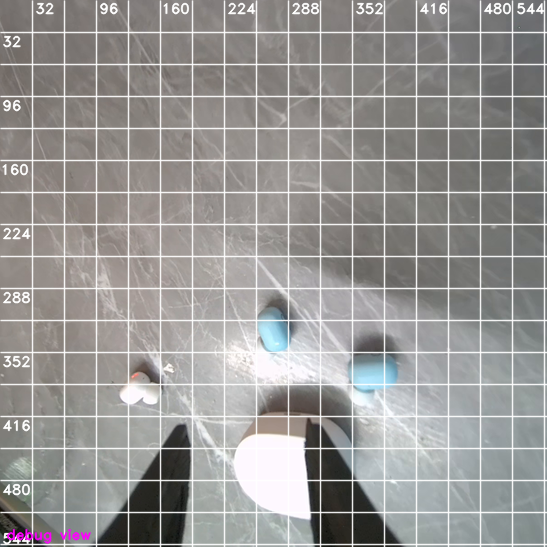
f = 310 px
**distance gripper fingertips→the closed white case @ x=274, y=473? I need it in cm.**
6.9cm.

